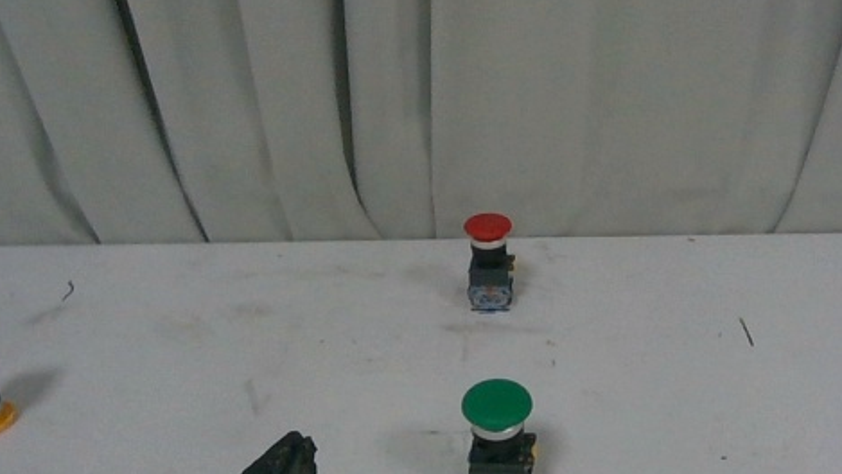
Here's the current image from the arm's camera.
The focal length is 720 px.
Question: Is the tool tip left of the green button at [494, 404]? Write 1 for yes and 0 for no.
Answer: 0

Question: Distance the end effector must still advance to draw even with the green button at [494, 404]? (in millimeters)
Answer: That'd be 222 millimeters.

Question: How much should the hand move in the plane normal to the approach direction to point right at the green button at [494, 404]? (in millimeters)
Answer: It's 21 millimeters left and 183 millimeters down in the gripper's frame.

